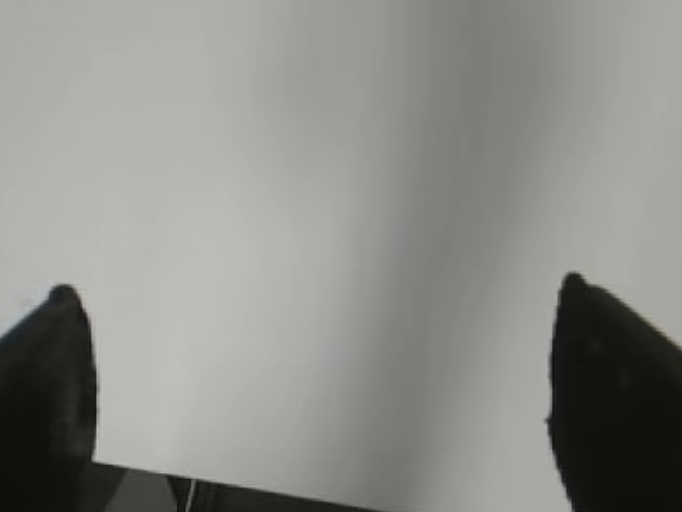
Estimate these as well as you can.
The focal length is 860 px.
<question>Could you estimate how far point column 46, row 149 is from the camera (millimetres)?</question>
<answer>Estimated at 325 millimetres.</answer>
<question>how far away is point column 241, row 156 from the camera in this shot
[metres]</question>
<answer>That's 0.329 metres.</answer>
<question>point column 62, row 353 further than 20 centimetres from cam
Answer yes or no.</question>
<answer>No</answer>
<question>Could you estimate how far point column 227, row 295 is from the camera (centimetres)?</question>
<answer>It's 33.6 centimetres away.</answer>
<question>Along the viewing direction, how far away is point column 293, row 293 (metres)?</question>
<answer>Its depth is about 0.337 metres.</answer>
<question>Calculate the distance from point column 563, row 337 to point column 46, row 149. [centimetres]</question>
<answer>They're about 25.6 centimetres apart.</answer>
